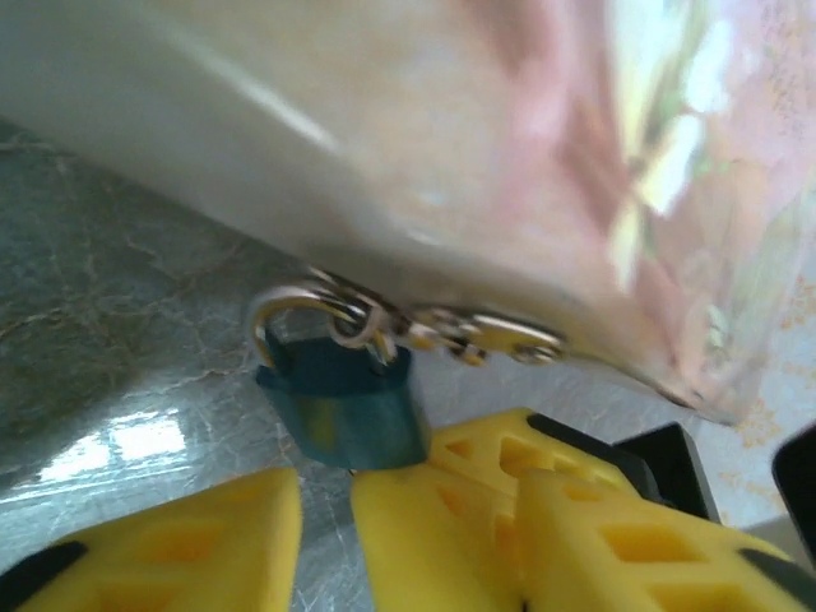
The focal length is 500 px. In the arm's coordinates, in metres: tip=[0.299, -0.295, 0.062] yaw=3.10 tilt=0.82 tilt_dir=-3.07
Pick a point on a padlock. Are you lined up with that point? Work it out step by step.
Padlock: at (352, 415)
Where the gripper would land if lowered straight down: (408, 492)
Error right in the image ~ -0.006 m
Error up in the image ~ 0.016 m
Image right, in the arm's axes = (cos(yaw), sin(yaw)) = (cos(3.10), sin(3.10)) = (-0.999, 0.042)
Image up, in the arm's axes = (-sin(yaw), cos(yaw)) = (-0.042, -0.999)
Move = error right * image right + error up * image up = -0.006 * (-0.999, 0.042) + 0.016 * (-0.042, -0.999) = (0.005, -0.016) m
Goal = tip + move = (0.299, -0.295) + (0.005, -0.016) = (0.304, -0.311) m
Length of the move = sqrt(0.005**2 + (-0.016)**2) = 0.017 m
Lined up (within 0.02 m)? 0.017 < 0.02, so yes
